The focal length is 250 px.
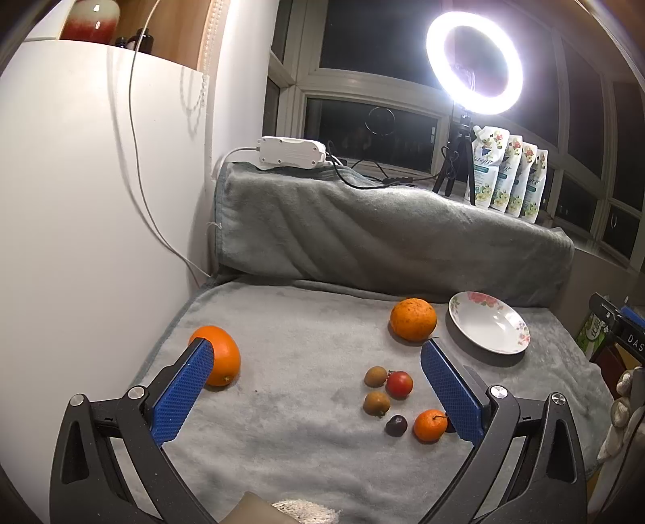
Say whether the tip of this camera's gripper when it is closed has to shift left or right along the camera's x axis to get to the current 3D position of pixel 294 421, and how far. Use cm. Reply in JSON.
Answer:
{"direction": "left", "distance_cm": 2.5}

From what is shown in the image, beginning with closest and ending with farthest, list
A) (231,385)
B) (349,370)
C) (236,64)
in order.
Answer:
(231,385)
(349,370)
(236,64)

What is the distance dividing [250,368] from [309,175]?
0.329m

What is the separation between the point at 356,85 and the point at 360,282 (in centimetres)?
94.4

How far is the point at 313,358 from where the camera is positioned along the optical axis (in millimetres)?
314

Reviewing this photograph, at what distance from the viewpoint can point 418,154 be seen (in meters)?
1.039

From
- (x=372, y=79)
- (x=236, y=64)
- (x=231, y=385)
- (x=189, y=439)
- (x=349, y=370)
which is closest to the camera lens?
(x=189, y=439)

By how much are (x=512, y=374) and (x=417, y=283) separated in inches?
9.74

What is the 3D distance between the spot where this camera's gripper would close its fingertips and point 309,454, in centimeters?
16.1

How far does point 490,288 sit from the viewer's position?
1.425 feet

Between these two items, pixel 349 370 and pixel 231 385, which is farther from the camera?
pixel 349 370

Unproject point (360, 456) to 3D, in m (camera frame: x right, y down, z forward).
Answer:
(0.043, 0.188, 0.191)

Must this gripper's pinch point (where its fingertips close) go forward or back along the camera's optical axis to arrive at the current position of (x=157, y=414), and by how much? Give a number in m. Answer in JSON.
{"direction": "back", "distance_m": 0.074}

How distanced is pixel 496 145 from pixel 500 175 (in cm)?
9.0

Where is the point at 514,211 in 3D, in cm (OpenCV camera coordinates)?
(56.3, -16.1, 52.9)

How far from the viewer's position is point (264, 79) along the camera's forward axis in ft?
1.741

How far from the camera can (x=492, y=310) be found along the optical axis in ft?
1.339

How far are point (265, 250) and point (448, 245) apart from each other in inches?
12.89

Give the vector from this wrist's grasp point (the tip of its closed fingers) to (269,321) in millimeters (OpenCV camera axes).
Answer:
(-73, 48, 239)

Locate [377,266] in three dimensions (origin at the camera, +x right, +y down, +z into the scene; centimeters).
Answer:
(10.4, -0.3, 42.5)

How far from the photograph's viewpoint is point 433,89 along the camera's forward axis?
2.727 feet

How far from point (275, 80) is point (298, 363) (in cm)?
98.0

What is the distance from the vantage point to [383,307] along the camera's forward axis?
430mm

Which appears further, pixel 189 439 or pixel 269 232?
pixel 269 232

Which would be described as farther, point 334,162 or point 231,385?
point 334,162

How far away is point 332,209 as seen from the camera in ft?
1.296

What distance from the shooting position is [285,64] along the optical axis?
0.814m
